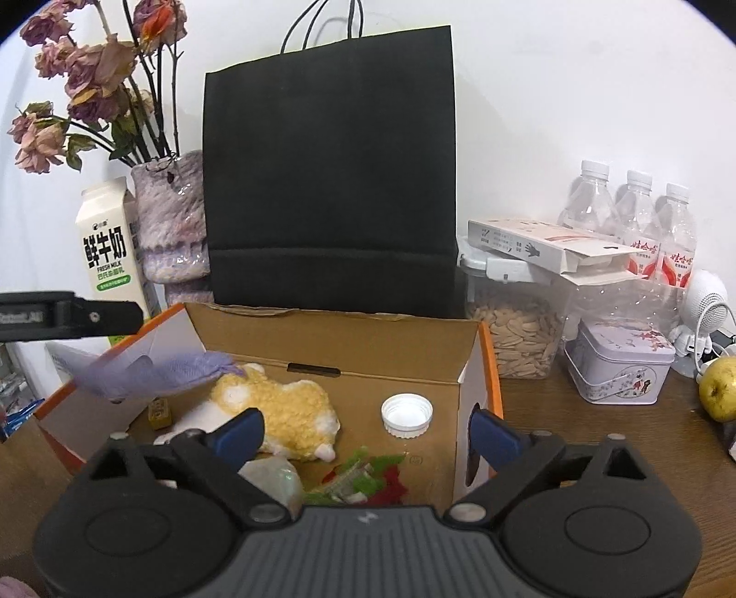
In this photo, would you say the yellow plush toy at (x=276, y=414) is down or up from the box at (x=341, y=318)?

down

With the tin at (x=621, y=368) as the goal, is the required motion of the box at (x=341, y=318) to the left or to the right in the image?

right

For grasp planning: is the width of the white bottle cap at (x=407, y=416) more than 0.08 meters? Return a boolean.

false

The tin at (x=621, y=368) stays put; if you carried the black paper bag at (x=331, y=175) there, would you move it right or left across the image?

right

